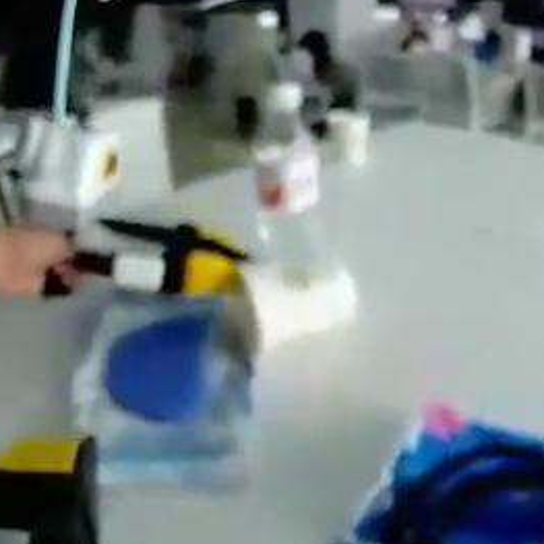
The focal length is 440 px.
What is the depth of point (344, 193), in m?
0.626
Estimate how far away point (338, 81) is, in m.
3.000
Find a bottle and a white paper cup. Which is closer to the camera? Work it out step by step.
Bottle: pixel (294, 236), depth: about 43.1 cm
White paper cup: pixel (348, 127), depth: about 73.1 cm
Comparison: 43.1 < 73.1
Closer to the camera: bottle
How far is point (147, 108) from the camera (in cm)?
183.2
